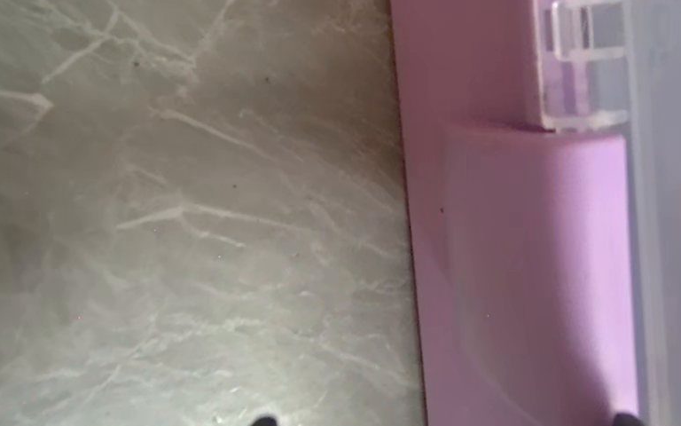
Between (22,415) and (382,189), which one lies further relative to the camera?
(382,189)

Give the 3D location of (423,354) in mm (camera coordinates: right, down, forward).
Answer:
(25, 37, 179)

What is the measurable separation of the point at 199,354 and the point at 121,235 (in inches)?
1.27

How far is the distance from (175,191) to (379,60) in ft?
0.197

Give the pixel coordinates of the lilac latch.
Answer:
(535, 268)

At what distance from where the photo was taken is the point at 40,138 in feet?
0.439

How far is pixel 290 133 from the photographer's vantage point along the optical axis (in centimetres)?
15.5

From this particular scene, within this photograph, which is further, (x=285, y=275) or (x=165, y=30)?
(x=285, y=275)

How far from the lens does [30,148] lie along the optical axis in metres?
0.134

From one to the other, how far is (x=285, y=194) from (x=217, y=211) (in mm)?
17

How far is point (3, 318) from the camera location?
137 mm

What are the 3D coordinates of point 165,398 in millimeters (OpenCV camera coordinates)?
(-38, 38, 153)

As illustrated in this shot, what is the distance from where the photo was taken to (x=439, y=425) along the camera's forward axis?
17.7 cm

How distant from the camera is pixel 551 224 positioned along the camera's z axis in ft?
0.322

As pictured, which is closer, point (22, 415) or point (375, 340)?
point (22, 415)

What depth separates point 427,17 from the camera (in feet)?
0.450

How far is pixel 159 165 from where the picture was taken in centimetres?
14.4
